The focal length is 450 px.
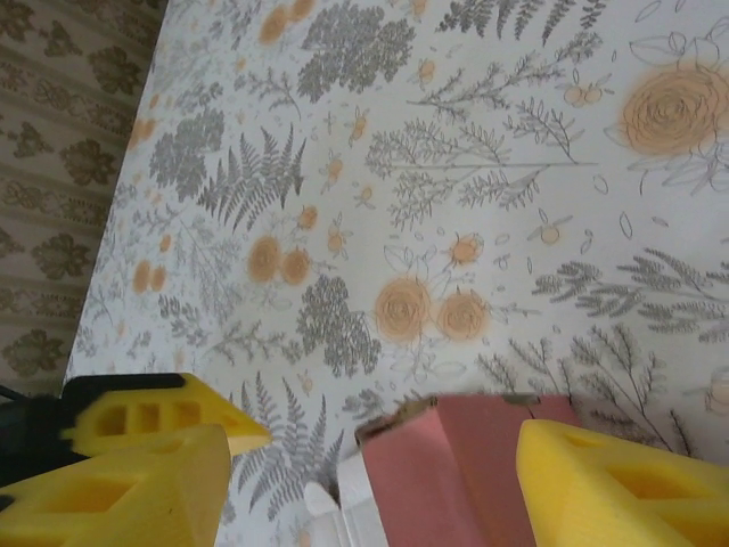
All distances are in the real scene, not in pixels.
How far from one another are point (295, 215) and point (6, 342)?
513 millimetres

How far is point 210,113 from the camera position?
47.9cm

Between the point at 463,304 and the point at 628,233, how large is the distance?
0.297 ft

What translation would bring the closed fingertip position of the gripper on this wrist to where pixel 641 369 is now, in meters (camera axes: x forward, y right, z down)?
(0.101, 0.120, 0.007)

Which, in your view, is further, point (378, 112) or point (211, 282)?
point (211, 282)

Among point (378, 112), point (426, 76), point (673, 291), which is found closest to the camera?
point (673, 291)

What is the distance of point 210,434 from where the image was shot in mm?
85

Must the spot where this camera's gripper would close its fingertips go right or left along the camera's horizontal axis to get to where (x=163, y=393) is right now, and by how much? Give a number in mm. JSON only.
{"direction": "left", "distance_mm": 76}

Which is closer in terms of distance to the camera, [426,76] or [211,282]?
[426,76]

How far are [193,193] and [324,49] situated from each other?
8.02 inches

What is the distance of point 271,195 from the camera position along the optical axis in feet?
1.258

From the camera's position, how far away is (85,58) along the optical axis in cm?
61.7

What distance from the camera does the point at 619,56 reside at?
0.226 meters

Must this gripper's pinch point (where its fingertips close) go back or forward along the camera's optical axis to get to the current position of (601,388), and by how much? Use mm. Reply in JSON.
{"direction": "forward", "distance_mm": 110}

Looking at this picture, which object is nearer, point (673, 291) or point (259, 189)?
point (673, 291)

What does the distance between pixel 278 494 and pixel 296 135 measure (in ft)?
0.923

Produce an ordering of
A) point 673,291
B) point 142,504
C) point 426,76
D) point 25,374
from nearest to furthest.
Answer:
point 142,504
point 673,291
point 426,76
point 25,374

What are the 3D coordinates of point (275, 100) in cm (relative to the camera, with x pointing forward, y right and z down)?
(40.8, -8.5, -15.9)

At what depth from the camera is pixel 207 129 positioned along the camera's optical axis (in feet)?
1.561

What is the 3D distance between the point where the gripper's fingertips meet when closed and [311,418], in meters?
0.228

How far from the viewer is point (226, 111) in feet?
1.507

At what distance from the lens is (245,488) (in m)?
0.334

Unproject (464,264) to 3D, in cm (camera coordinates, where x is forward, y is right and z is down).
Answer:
(25.8, 5.6, -0.5)

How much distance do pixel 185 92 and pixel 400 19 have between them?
314 millimetres

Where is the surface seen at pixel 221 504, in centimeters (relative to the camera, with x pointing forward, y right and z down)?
(9.0, -3.0, 4.7)

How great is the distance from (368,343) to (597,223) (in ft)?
0.495

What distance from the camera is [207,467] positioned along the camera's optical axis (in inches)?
3.26
